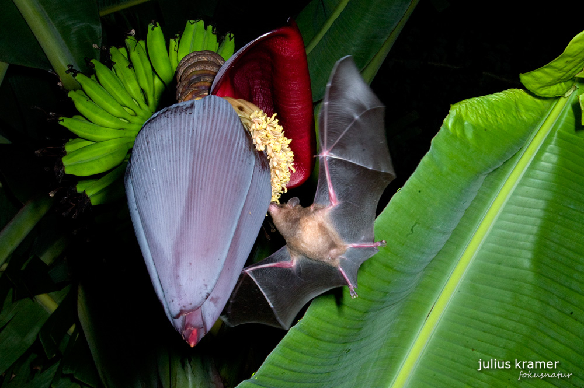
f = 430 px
What distance is the red bract at <276, 89> from the camera at in mm? Number only. -> 312
What distance is point <215, 188> from the camera at in mm? Number only. -> 213
What distance is the banana bunch at <125, 102> from the camera at in mm? Number only. -> 393
What distance is the flying bat at <329, 215> from the camera at in mm? Number only. -> 308
What distance is point <125, 139> from the camera at in mm? Number only. -> 369
What distance is the green banana at <94, 129> from the camera at in mm? Number only. -> 366
